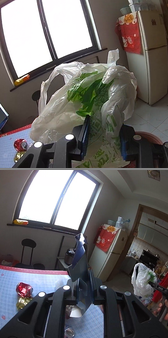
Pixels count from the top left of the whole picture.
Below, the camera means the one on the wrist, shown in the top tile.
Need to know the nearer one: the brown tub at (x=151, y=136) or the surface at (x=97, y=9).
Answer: the brown tub at (x=151, y=136)
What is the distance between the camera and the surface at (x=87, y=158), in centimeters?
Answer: 8.4 centimeters
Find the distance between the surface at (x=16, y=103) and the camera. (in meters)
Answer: 1.373 meters
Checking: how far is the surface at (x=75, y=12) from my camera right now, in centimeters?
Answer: 142.6 centimeters
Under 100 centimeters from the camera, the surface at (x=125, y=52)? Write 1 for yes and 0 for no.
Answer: 0
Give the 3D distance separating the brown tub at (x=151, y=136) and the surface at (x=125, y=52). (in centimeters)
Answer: 155.8 centimeters
